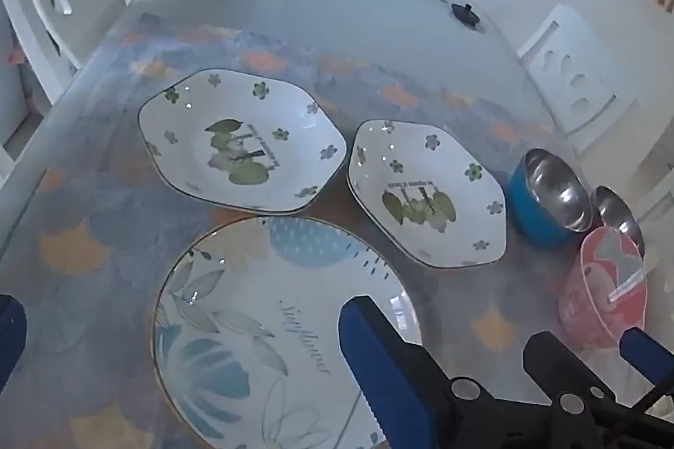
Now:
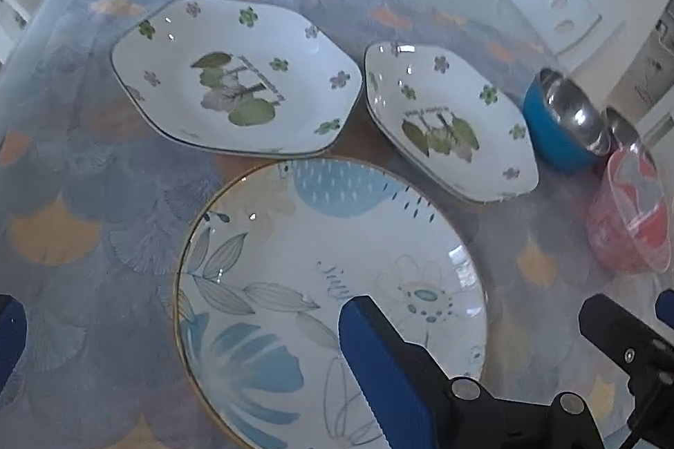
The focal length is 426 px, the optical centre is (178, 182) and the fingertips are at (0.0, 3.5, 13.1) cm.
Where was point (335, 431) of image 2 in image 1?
[268, 436]
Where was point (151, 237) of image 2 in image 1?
[149, 263]
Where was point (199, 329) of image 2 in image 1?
[170, 337]
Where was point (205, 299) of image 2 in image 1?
[180, 315]
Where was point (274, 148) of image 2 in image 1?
[256, 205]
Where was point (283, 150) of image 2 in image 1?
[263, 208]
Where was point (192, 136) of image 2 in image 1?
[194, 188]
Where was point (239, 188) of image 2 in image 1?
[222, 233]
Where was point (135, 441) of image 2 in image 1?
[108, 416]
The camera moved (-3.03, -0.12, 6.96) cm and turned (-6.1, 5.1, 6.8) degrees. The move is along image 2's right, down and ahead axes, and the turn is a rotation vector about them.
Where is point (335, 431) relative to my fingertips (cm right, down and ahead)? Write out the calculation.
In image 1: (268, 436)
Lens distortion: too large to triangulate
Estimated depth ≈ 18.9 cm
Right of the camera ≈ 8.4 cm
Down from the camera ≈ 13.4 cm
From the fingertips = (right, down, depth) − fingertips = (8.4, 13.4, 18.9) − (0.0, 3.5, 13.1) = (8.4, 9.9, 5.8) cm
Between the fingers? no
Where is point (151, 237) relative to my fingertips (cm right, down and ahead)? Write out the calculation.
In image 1: (149, 263)
Lens distortion: small
With the camera's turn undone = (149, 263) rotated by (6.1, -5.1, -6.8) degrees = (118, 222)
Shift in x = 118 − 151 = -33 px
Pixels from centre = 118 − 178 = -60 px
Depth = (focal length × move right − pixels from centre × move ahead) / shift = (426 × (-3.03) − (-60) × 6.96) / (-33) = (-1290.78 − (-417.6)) / (-33) = -873.18 / (-33) = 26.5 cm
Right of the camera = (x − centre x) × depth / focal length = (151 − 178) × 26.5 / 426 = -1.7 cm
Down from the camera = (y − centre y) × depth / focal length = (237 − 182) × 26.5 / 426 = 3.4 cm
From the fingertips = (right, down, depth) − fingertips = (-1.7, 3.4, 26.5) − (0.0, 3.5, 13.1) = (-1.7, -0.1, 13.4) cm
Between the fingers? no
